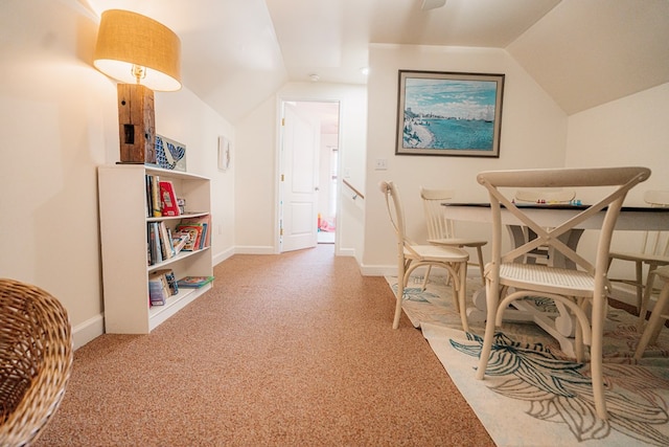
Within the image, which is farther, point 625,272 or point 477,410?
point 625,272

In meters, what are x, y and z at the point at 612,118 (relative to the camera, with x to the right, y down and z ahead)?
(2.49, -0.94, 2.51)

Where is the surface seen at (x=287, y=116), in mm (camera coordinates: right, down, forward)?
(-649, -1488, 3908)

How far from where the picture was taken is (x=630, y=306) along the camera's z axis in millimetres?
2188

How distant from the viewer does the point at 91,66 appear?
1.40 meters

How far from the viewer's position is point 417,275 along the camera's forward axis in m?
2.91

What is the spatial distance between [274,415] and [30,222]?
123 centimetres

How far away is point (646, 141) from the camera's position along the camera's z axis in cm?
225

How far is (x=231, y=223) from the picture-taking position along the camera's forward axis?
12.1 feet

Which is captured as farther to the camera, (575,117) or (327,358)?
(575,117)

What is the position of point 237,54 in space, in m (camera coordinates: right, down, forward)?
(-0.84, -1.47, 2.44)

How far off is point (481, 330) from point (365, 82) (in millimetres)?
3257

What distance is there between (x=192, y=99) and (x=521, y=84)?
3.18 metres

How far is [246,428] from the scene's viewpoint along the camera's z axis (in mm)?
891

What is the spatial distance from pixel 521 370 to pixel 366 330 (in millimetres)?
743

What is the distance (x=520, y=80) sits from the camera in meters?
2.82

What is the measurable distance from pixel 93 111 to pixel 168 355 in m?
1.27

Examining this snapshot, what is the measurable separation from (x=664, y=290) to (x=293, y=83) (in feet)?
12.6

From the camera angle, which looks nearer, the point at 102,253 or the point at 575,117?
the point at 102,253

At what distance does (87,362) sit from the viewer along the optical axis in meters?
1.22

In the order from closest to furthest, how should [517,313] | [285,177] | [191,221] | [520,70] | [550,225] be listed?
1. [550,225]
2. [517,313]
3. [191,221]
4. [520,70]
5. [285,177]

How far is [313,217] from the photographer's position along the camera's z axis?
4590 millimetres

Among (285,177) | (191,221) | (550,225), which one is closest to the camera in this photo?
(550,225)
